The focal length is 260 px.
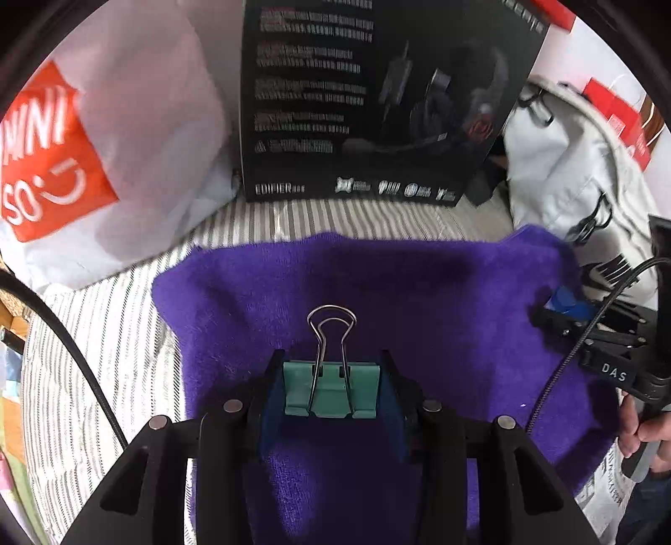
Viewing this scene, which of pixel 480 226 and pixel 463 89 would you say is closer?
pixel 463 89

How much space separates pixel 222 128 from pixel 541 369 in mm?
301

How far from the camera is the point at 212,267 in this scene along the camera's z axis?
0.120 m

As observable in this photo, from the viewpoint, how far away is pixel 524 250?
0.174m

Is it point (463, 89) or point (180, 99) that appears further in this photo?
point (463, 89)

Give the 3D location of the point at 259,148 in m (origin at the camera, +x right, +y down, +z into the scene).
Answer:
(-0.050, -0.099, 0.153)

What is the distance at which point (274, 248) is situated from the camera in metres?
0.130

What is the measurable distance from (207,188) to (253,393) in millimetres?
149

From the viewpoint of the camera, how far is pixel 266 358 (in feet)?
0.424

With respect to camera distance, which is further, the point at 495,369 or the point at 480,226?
the point at 480,226

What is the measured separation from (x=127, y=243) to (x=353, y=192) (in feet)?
0.581

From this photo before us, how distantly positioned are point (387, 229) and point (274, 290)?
117mm

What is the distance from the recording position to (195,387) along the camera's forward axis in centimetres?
9.3

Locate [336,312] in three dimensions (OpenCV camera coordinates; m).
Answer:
(0.003, 0.012, 0.146)

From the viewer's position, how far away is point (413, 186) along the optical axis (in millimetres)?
210

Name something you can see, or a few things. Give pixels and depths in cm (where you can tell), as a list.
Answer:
- teal binder clip (331,390): 10.6 cm
- striped bedding (92,356)
- purple towel (420,294): 16.2 cm
- black headset box (378,97): 13.2 cm
- white Miniso bag (105,138)

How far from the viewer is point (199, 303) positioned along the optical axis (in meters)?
0.110

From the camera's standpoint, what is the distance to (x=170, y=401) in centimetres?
11.6
